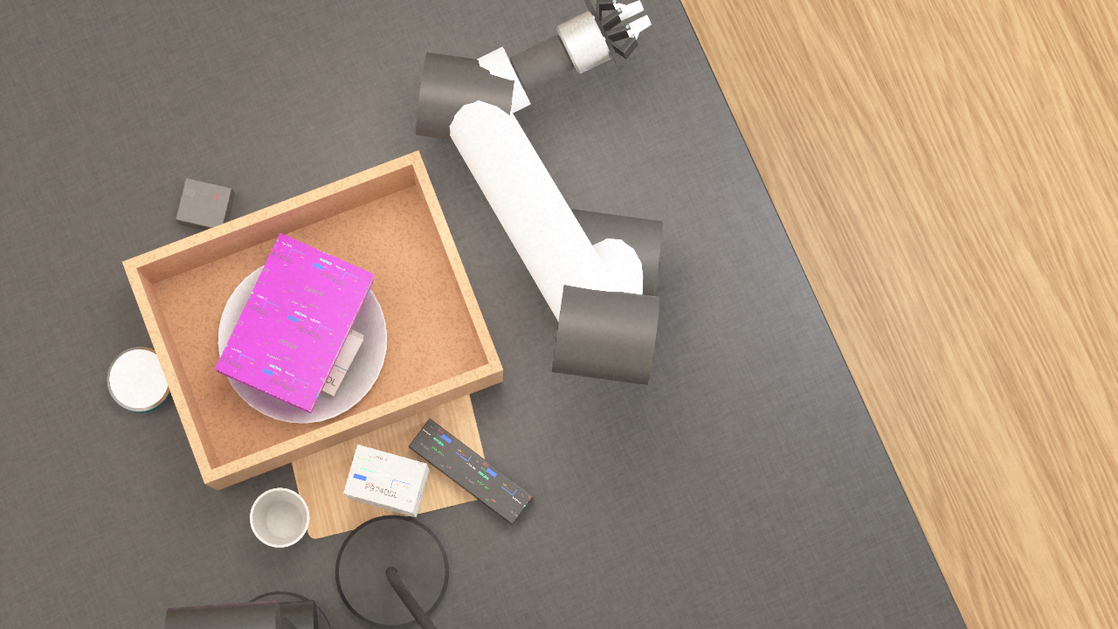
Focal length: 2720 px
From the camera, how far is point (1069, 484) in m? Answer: 4.52
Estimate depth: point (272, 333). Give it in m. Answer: 3.48
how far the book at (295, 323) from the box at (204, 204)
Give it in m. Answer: 0.22
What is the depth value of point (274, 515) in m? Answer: 3.57
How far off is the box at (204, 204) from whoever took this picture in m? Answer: 3.57
